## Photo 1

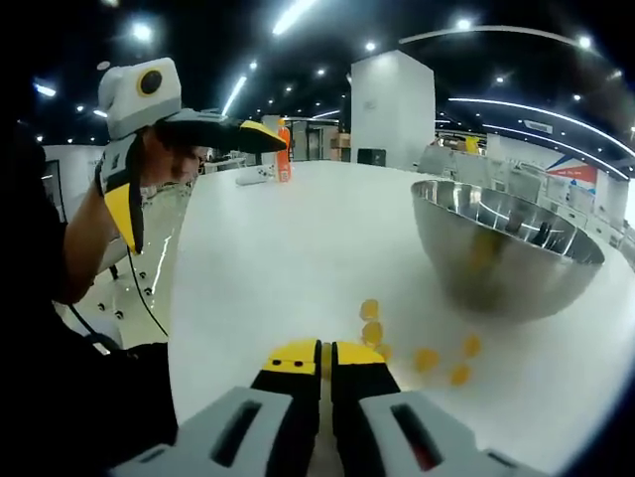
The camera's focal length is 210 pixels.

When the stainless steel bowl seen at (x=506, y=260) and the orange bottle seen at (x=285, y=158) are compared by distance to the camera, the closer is the stainless steel bowl.
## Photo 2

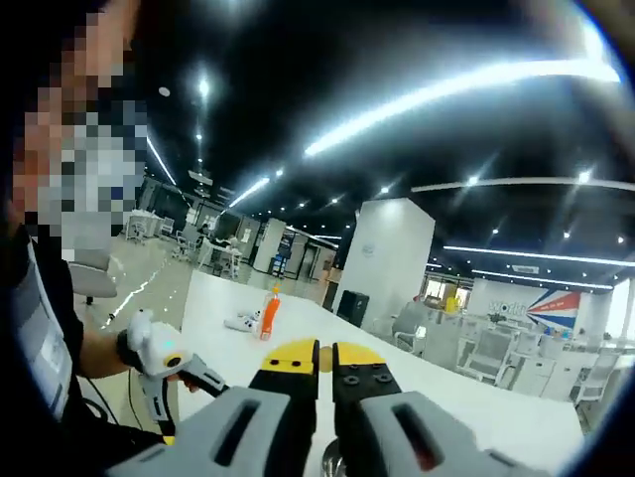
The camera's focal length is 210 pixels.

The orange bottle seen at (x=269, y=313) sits 788 mm from the camera.
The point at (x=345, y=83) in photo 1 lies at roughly 3836 mm from the camera.
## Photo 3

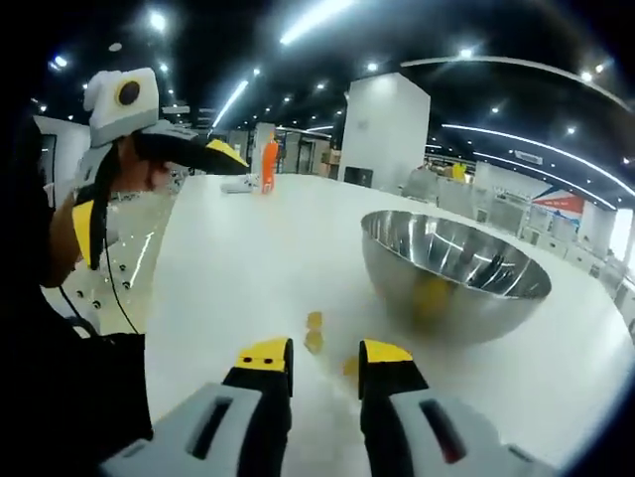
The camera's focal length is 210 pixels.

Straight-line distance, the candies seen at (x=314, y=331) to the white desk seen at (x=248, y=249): 189 mm.
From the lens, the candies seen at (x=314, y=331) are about 170 mm away.
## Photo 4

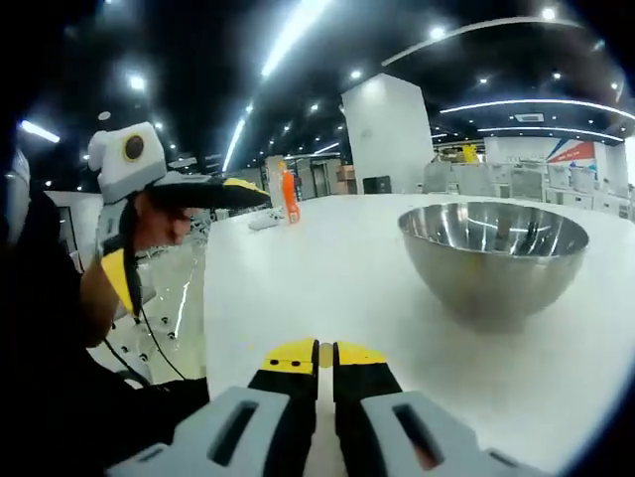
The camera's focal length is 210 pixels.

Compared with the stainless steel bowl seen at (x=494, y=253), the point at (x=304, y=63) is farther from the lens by 2139 mm.
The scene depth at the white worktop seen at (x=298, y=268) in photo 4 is 356 mm.
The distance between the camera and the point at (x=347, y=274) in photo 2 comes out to 3660 mm.
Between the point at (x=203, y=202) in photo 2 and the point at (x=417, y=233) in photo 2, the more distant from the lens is the point at (x=203, y=202) in photo 2.
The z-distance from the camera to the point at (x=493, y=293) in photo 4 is 98 mm.
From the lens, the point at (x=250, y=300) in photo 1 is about 168 mm away.
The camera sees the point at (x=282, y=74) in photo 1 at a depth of 3315 mm.
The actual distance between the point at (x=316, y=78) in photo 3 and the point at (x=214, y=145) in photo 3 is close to 4268 mm.
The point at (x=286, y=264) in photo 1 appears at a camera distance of 225 mm.
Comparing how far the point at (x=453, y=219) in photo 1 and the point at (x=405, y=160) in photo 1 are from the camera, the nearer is the point at (x=453, y=219) in photo 1.
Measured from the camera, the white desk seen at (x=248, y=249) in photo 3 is 308 mm away.
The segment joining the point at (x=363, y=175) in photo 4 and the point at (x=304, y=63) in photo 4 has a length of 2106 mm.
